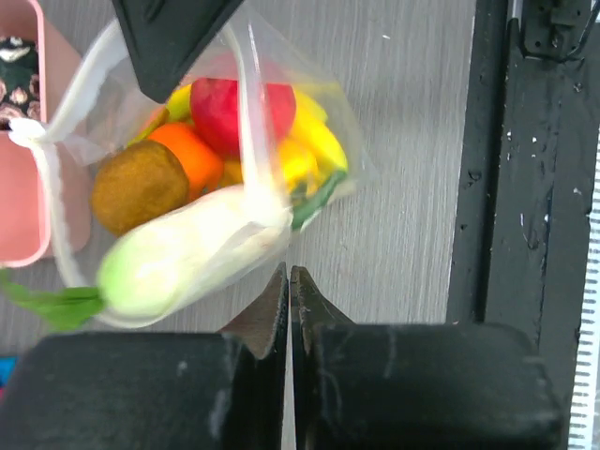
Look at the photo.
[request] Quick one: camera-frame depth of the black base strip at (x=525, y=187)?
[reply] 15.6 inches
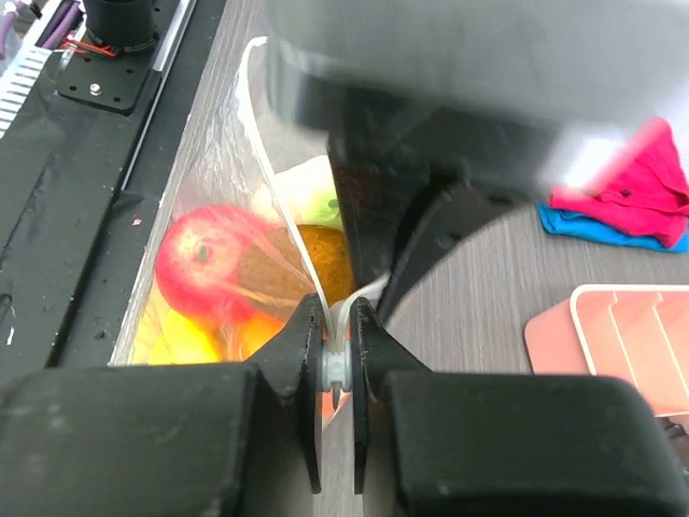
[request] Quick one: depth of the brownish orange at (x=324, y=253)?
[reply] 7.8 inches
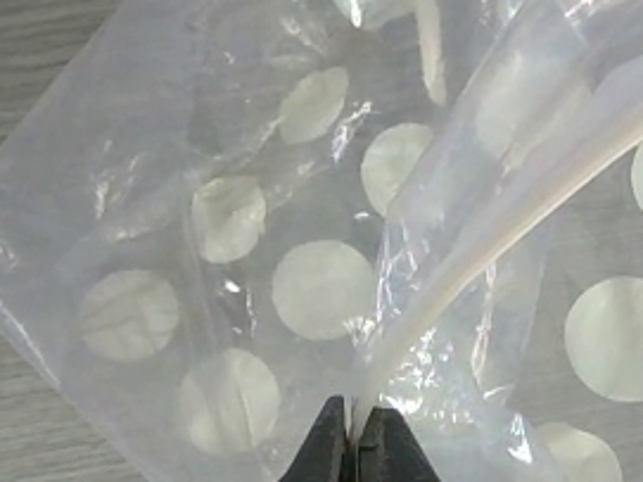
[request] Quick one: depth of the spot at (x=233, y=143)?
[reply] 11.2 inches
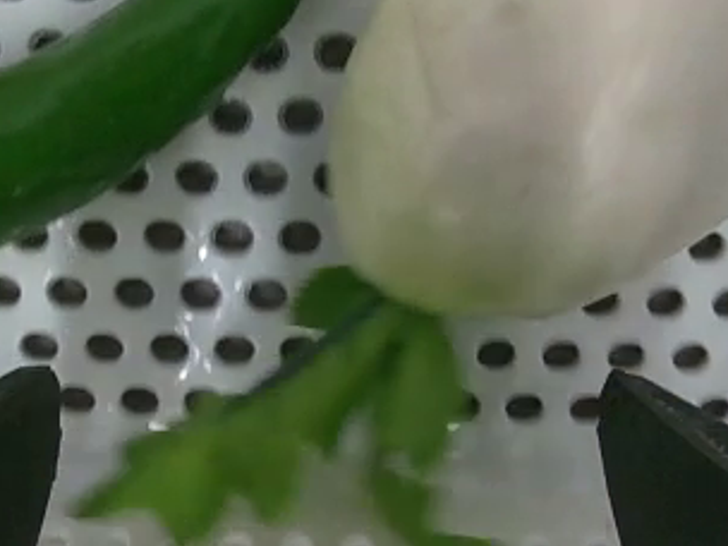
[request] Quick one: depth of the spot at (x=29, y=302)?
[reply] 6.8 inches
